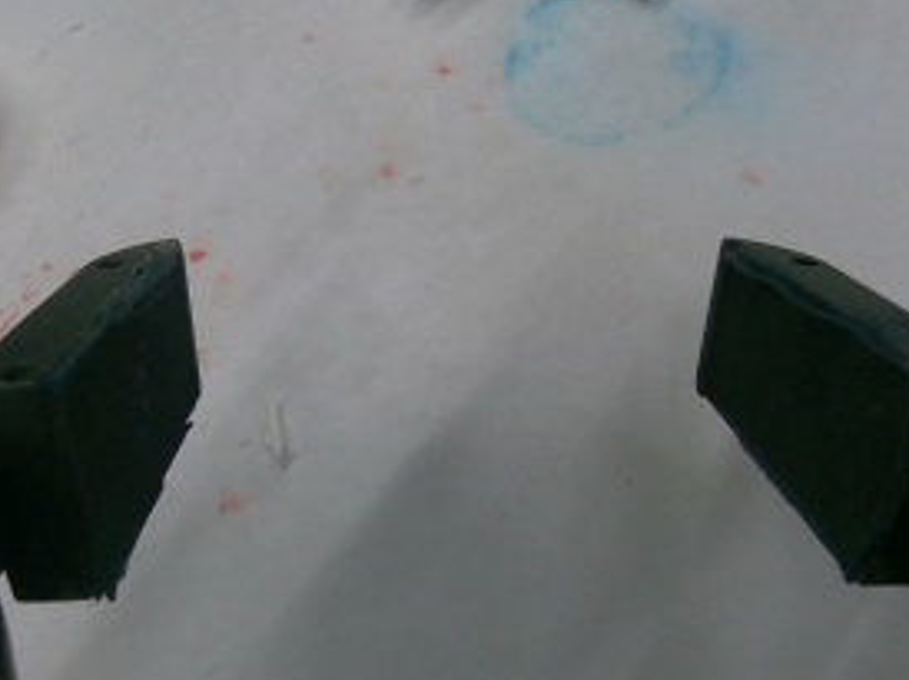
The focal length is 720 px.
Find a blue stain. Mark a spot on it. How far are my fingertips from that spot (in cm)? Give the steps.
Where the fingertips would meet: at (443, 301), depth: about 10.8 cm
Blue stain: at (625, 68), depth: about 14.9 cm
Forward = object depth - fingertip depth = 14.9 - 10.8 = 4.1 cm
Right of the fingertips: about 3.9 cm
Down from the fingertips: about -5.0 cm
Total distance = sqrt(forward^2 + right^2 + down^2) = sqrt(4.1^2 + 3.9^2 + (-5.0)^2) = 7.6 cm
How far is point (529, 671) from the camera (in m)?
0.103
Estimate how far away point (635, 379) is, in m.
0.118
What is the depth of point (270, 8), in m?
0.194
